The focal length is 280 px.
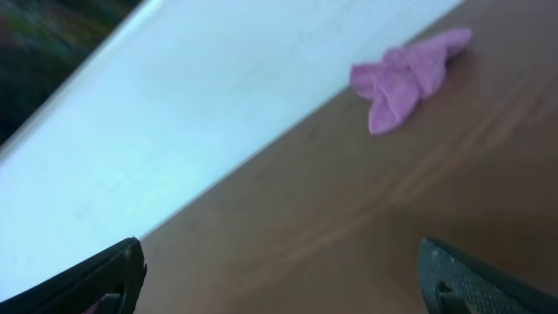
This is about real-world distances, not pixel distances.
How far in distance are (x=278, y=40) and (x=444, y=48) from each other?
0.30 meters

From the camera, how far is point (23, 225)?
2.441 feet

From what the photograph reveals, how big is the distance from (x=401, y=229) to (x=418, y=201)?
1.50 inches

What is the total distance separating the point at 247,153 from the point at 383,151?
1.192 ft

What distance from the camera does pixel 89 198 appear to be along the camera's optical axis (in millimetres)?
721

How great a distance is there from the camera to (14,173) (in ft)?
2.20

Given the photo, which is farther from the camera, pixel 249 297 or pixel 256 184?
pixel 256 184

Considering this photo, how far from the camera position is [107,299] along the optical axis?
82 mm

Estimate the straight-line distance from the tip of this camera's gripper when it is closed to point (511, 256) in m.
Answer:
0.23

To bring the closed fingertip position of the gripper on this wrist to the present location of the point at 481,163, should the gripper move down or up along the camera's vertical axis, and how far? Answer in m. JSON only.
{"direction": "up", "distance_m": 0.027}

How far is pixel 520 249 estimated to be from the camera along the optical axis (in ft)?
0.73

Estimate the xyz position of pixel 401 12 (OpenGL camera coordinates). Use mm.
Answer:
(249, 285, -559)

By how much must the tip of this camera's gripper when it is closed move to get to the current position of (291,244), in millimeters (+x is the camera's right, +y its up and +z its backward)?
(21, -86, -291)

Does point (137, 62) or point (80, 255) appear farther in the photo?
point (80, 255)

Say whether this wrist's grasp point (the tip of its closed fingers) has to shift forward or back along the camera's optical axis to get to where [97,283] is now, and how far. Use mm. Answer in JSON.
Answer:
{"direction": "back", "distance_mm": 23}

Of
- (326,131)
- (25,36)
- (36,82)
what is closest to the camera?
(326,131)

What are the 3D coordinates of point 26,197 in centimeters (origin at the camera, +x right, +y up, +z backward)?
(-63.0, -10.6, -70.6)

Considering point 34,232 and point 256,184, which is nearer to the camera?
point 256,184

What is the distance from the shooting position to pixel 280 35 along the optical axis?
22.27 inches

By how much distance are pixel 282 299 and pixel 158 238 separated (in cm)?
45.2

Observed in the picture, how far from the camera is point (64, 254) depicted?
80.2 centimetres

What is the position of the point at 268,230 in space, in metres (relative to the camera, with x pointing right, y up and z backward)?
(-0.011, -0.116, -0.436)

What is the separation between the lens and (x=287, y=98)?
629 millimetres

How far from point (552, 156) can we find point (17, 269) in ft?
3.88

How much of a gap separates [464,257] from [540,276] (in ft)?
0.66

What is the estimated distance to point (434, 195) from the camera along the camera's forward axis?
302 mm

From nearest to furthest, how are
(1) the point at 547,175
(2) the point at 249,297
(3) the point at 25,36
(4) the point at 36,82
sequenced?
(1) the point at 547,175, (2) the point at 249,297, (3) the point at 25,36, (4) the point at 36,82
